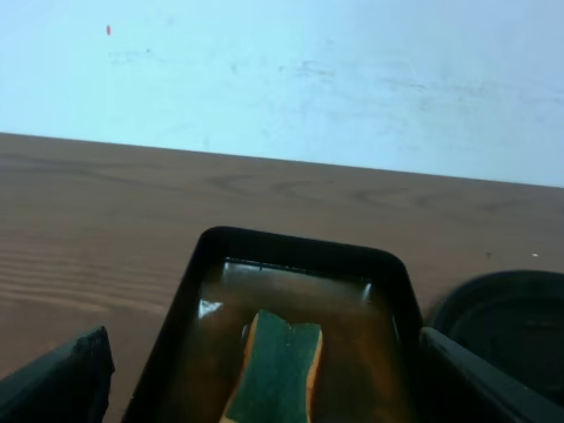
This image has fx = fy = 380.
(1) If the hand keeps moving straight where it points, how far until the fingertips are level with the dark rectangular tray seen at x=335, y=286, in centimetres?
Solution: About 22.6 cm
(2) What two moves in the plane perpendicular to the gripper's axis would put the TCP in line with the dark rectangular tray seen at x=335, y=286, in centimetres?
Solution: 7.0 cm right, then 15.1 cm down
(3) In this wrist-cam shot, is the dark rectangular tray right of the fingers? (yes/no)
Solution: Yes
